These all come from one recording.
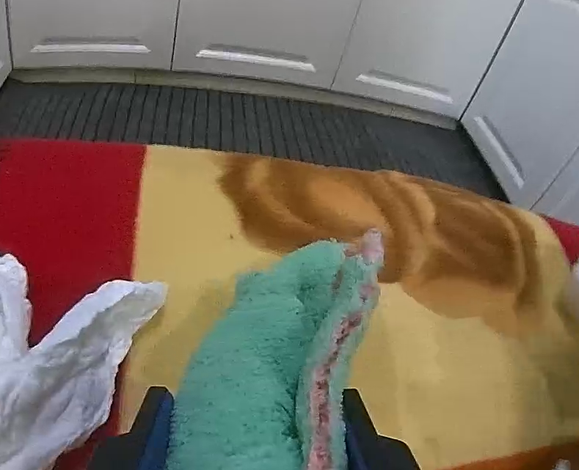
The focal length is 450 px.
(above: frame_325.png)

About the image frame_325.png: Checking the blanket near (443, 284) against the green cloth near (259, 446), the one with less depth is the green cloth.
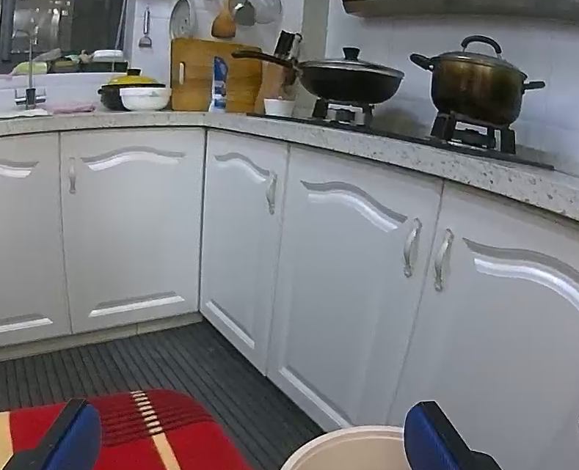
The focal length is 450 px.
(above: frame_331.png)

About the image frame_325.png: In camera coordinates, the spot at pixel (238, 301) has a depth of 13 cm.
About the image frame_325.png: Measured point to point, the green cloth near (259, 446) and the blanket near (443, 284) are 14 cm apart.
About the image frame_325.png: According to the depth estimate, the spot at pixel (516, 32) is 112 cm from the camera.
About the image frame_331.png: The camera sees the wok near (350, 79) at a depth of 120 cm.
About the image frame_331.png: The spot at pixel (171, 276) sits 150 cm from the camera.
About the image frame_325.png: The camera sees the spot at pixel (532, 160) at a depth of 109 cm.
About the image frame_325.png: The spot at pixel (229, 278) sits 18 cm from the camera.
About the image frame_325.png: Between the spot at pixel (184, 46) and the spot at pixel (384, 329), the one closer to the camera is the spot at pixel (384, 329).
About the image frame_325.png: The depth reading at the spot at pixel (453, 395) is 17 cm.
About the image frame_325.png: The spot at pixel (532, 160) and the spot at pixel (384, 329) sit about 113 cm from each other.
